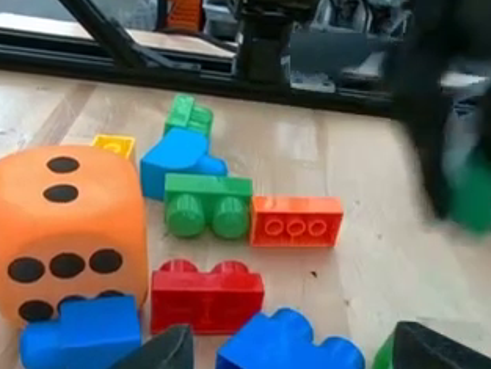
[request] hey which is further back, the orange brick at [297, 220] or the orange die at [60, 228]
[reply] The orange brick is the farther one.
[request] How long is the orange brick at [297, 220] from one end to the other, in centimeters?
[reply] around 7cm
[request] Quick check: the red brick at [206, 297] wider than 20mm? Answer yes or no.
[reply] yes
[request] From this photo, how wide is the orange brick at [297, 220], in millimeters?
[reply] Probably around 37mm.
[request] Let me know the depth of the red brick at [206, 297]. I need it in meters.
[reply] 0.29m from the camera.
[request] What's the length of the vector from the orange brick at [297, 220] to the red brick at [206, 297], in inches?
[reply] The distance is about 4in.
